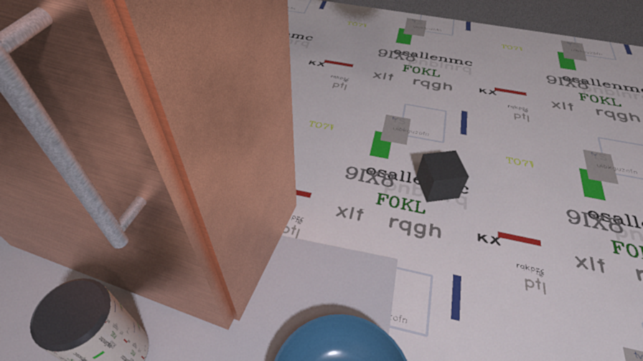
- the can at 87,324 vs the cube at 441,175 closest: the can
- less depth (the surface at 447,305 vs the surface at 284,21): the surface at 284,21
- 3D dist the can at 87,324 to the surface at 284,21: 311 millimetres
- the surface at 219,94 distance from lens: 292 millimetres
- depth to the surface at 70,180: 229 millimetres
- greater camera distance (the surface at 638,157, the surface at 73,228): the surface at 638,157
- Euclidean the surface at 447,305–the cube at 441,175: 169 millimetres
